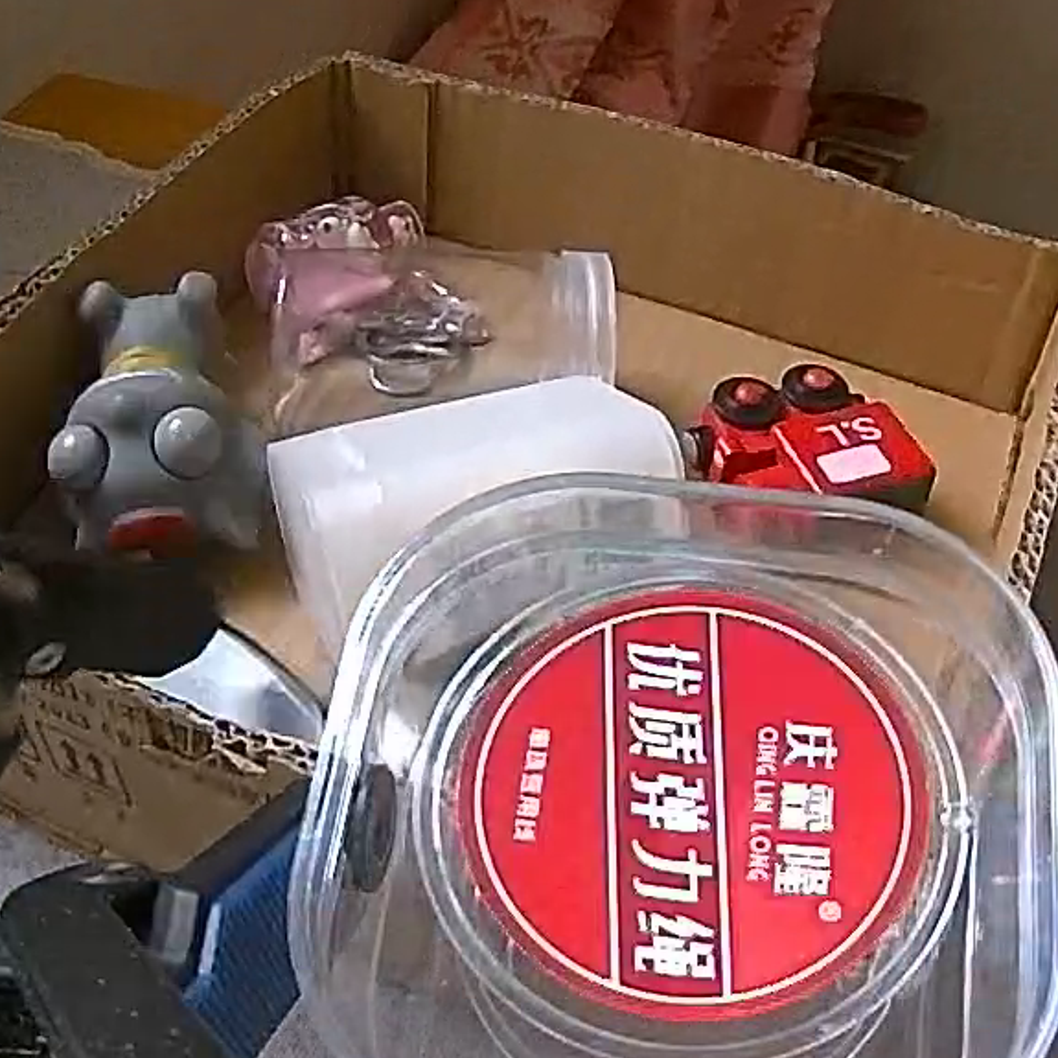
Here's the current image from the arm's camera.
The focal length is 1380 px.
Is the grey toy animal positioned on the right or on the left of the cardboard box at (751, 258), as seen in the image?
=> Left.
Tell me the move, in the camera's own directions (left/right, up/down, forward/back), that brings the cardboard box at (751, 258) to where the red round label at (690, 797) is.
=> 0.022 m to the left; 0.099 m down; 0.313 m back.
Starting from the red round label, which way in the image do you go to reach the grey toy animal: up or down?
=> Up.
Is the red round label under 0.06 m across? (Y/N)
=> Y.
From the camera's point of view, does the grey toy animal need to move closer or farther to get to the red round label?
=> Closer.
